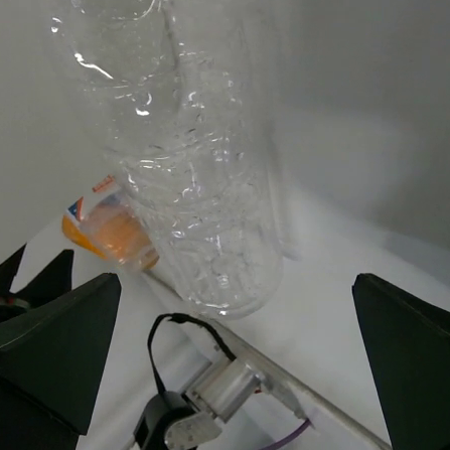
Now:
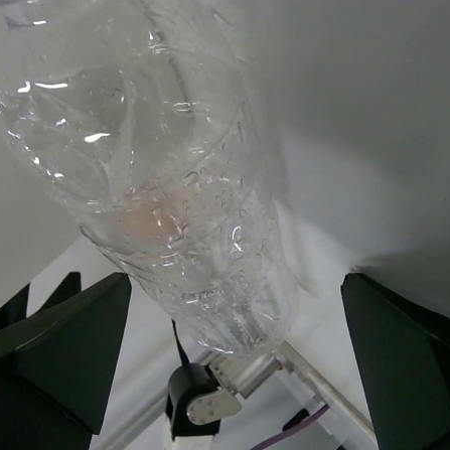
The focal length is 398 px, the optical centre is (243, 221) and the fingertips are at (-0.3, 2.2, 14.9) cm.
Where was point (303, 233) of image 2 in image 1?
[290, 189]
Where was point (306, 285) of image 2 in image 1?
[289, 248]
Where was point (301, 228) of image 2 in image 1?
[289, 184]
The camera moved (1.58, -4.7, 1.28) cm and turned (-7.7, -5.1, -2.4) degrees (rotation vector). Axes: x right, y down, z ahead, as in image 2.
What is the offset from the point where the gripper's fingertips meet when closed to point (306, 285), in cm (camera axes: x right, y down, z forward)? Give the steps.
Match in image 1: (289, 248)
Lens distortion: small
With the camera's turn undone = (289, 248) rotated by (7.7, 5.1, 2.4) degrees = (325, 197)
Disparity in y = 197 - 285 = -88 px
Pixels from centre = 197 - 221 = -24 px
Depth = (focal length · move down - pixels from centre · move ahead) / disparity = (398 · (-4.7) - (-24) · 1.28) / (-88) = (-1870.6 - (-30.72)) / (-88) = -1839.88 / (-88) = 20.9 cm
Right of the camera = (x - centre x) · depth / focal length = (306 - 243) · 20.9 / 398 = 3.3 cm
Down from the camera = (y - centre y) · depth / focal length = (285 - 221) · 20.9 / 398 = 3.4 cm
From the fingertips = (right, down, depth) - fingertips = (3.3, 3.4, 20.9) - (-0.3, 2.2, 14.9) = (3.6, 1.2, 6.0) cm
If I closed now, would that point be between the fingertips? no
